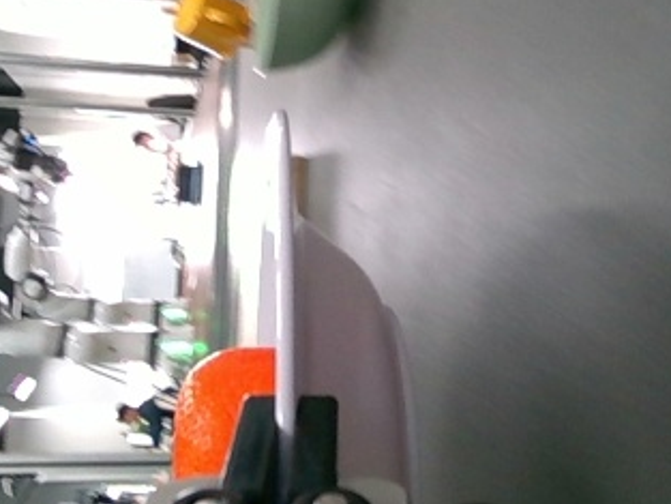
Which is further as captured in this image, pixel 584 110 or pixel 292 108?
pixel 292 108

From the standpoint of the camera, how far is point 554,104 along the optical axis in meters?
0.245

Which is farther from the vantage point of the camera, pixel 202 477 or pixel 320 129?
pixel 320 129

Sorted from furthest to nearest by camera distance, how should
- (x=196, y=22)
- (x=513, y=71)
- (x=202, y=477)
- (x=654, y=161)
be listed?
1. (x=196, y=22)
2. (x=513, y=71)
3. (x=654, y=161)
4. (x=202, y=477)

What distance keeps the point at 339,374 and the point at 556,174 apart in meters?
0.100

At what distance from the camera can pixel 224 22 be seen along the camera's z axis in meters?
0.979

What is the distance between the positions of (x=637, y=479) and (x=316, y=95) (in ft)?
1.581

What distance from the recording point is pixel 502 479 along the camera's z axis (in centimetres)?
27.2

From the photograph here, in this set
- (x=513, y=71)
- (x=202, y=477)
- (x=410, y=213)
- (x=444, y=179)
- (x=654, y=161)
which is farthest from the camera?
(x=410, y=213)

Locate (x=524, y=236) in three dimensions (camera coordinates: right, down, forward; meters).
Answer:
(0.059, -0.005, 0.263)

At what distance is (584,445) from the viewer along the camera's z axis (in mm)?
223

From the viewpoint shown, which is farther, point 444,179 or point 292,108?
point 292,108

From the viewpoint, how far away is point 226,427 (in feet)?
0.674

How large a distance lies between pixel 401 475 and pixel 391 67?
28.9 cm

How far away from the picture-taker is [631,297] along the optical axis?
0.204 m

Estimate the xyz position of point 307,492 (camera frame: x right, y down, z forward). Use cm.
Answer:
(-0.4, 3.6, 12.8)

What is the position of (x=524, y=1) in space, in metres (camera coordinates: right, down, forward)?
(0.062, -0.083, 0.268)

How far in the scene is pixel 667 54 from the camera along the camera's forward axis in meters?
0.189

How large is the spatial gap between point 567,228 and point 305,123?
0.476m

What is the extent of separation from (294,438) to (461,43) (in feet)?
0.720

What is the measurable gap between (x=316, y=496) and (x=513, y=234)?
0.163 meters

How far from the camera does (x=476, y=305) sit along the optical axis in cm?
30.1

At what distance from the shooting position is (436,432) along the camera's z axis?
0.339 metres
